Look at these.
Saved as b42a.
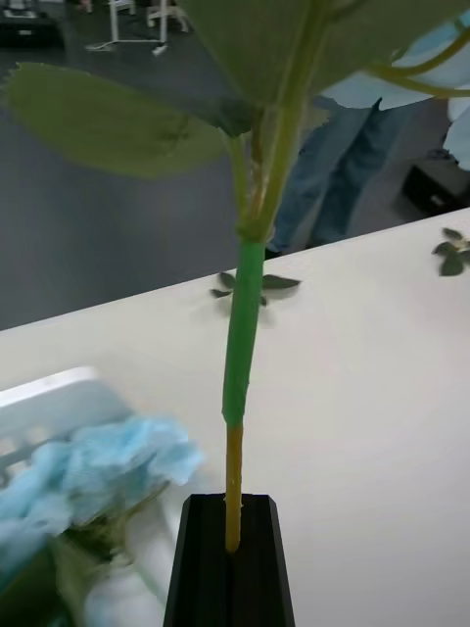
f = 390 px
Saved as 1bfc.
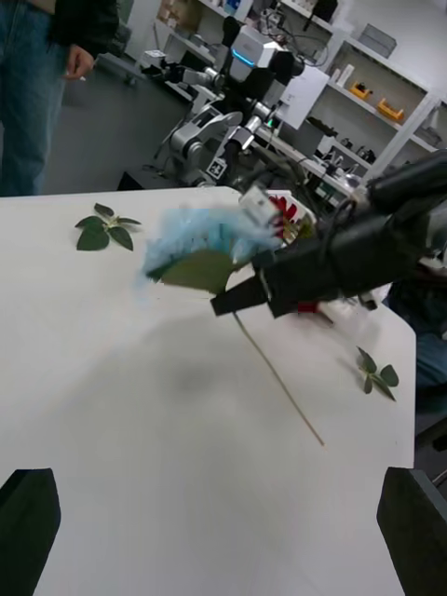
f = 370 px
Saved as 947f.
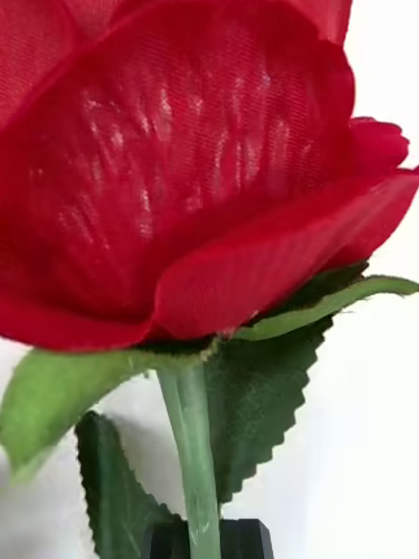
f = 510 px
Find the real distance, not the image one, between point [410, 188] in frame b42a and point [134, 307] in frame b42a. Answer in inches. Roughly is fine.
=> 95 inches
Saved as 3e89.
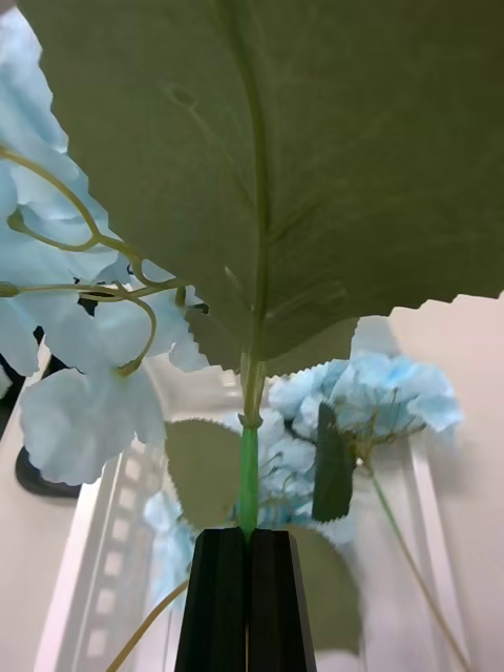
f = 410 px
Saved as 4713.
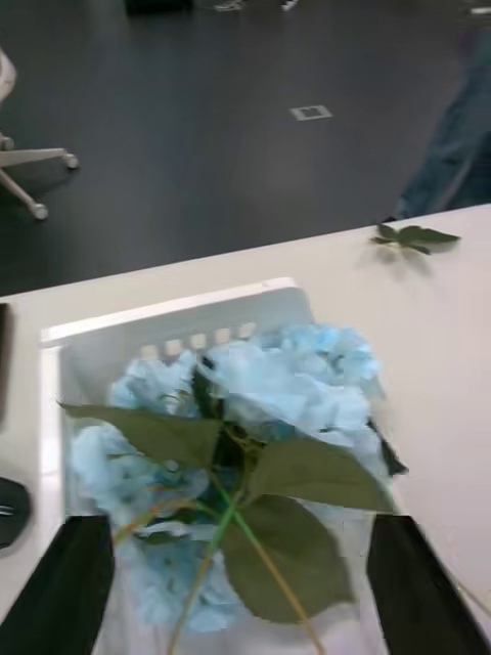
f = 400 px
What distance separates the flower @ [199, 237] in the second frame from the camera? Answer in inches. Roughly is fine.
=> 14 inches
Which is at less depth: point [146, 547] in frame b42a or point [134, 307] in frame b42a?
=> Point [146, 547] in frame b42a
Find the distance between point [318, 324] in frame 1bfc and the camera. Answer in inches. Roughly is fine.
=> 30 inches
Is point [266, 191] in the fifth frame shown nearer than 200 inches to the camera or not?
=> Yep
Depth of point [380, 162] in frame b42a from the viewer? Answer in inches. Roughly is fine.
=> 54 inches
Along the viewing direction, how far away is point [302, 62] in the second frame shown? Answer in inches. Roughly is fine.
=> 78 inches
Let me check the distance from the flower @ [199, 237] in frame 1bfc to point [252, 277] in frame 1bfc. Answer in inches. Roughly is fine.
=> 3 inches
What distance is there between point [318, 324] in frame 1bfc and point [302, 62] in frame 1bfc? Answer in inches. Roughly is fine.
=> 72 inches
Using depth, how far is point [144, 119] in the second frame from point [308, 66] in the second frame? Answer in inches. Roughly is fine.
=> 89 inches
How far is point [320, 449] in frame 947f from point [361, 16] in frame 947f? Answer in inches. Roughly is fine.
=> 5 inches
